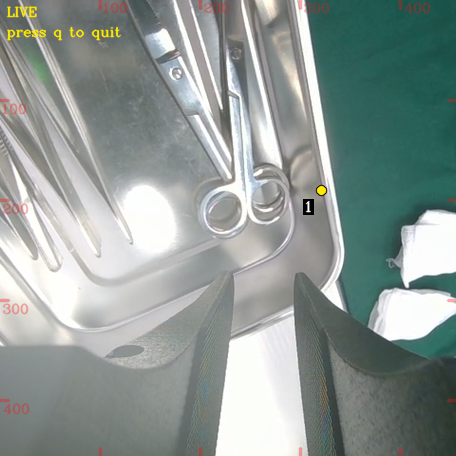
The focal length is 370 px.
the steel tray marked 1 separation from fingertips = 5.3 cm
